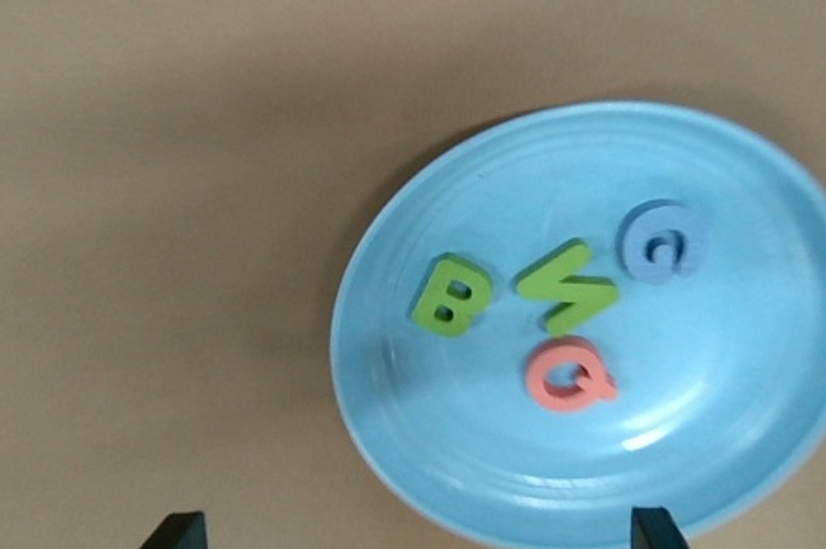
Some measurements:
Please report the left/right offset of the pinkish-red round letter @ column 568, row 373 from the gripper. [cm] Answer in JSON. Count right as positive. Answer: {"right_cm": 5.3}
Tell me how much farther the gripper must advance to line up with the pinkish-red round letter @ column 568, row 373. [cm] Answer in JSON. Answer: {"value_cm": 12.6}
